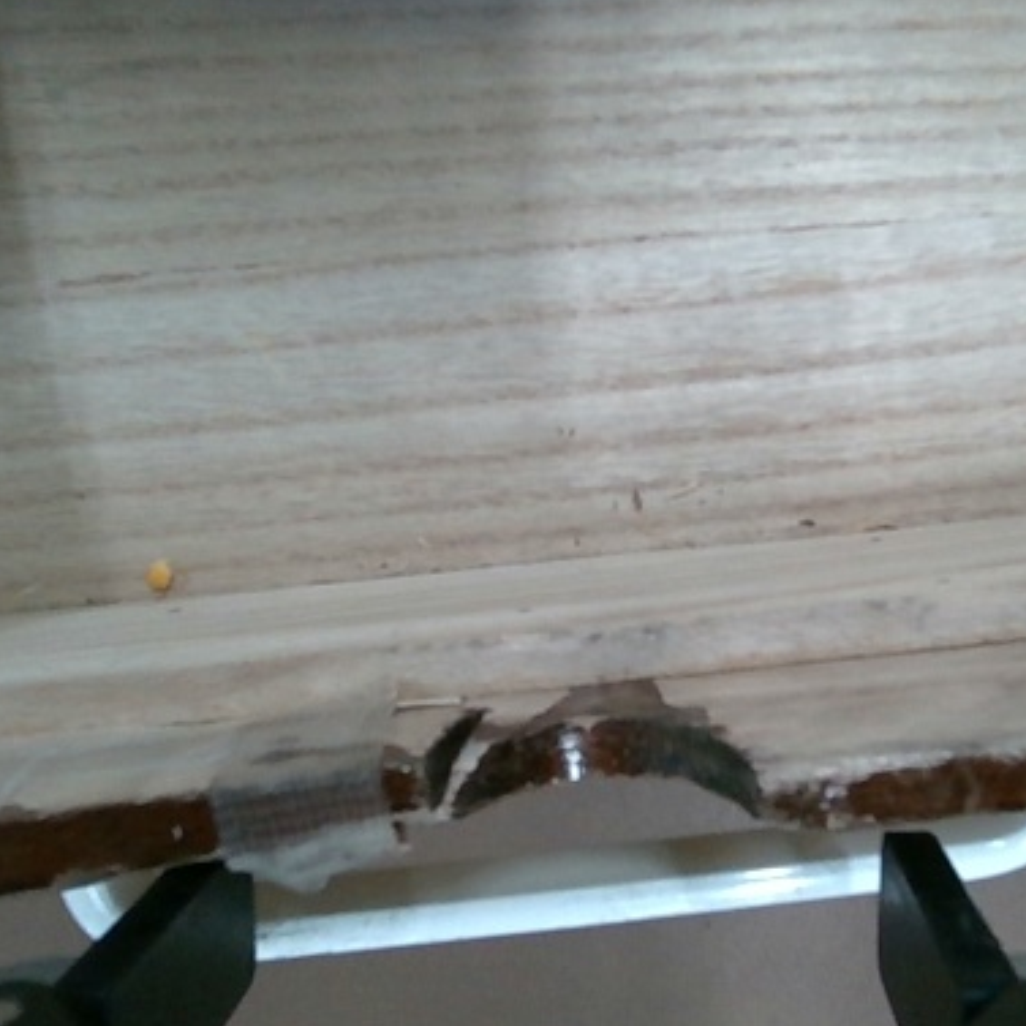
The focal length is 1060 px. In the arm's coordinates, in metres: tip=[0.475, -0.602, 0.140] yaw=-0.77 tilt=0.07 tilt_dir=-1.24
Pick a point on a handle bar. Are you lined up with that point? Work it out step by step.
Handle bar: pixel (570, 885)
Spot straight below the gripper: (564, 792)
Error right in the picture ≈ 0.001 m
Error up in the picture ≈ -0.009 m
Picture right, in the arm's axes = (cos(yaw), sin(yaw)) = (cos(-0.77), sin(-0.77)) = (0.718, -0.696)
Picture up, in the arm's axes = (-sin(yaw), cos(yaw)) = (0.696, 0.718)
Move = error right × picture right + error up × picture up = 0.001 × (0.718, -0.696) + (-0.009) × (0.696, 0.718) = (-0.006, -0.007) m
Goal = tip + move = (0.475, -0.602) + (-0.006, -0.007) = (0.469, -0.609) m
Length of the move = √((-0.006)² + (-0.007)²) = 0.009 m
Lined up (within 0.02 m)? 0.009 < 0.02, so yes
